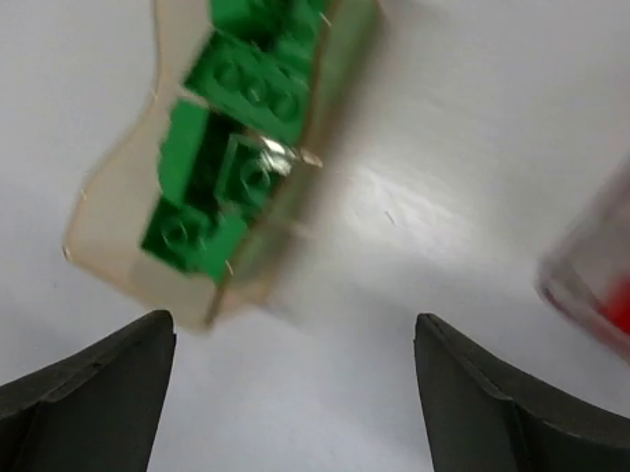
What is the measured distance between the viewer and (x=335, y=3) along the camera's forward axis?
0.626ft

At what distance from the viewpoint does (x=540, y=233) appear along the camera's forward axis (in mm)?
228

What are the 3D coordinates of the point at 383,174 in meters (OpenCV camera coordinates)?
(0.032, -0.028, 0.250)

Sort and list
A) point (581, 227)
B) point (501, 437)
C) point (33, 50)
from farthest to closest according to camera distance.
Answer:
point (33, 50) > point (581, 227) > point (501, 437)

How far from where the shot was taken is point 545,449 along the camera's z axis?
6.3 centimetres

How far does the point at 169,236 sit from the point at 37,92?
0.137 metres

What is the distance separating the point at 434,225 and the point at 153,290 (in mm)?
154

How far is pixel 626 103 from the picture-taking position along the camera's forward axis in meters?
0.217

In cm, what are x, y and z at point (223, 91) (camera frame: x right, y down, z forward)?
(-4.2, -6.6, 24.7)

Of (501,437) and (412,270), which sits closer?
(501,437)

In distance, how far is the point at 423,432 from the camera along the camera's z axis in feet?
0.804

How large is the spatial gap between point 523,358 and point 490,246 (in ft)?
0.166

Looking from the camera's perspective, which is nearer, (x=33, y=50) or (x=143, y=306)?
(x=143, y=306)

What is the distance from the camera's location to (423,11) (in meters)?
0.243

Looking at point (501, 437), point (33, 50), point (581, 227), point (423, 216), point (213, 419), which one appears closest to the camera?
point (501, 437)

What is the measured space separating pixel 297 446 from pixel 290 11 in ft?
0.675

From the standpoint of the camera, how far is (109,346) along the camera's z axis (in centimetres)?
11.2

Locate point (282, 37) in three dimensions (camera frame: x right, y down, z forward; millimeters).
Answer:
(-15, -88, 242)

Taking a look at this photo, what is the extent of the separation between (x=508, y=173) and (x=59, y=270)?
25.1 centimetres

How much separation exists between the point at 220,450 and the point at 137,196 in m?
0.144

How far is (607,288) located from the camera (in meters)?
0.220

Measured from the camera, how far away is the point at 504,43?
23.2cm

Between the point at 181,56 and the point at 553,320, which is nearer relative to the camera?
the point at 553,320
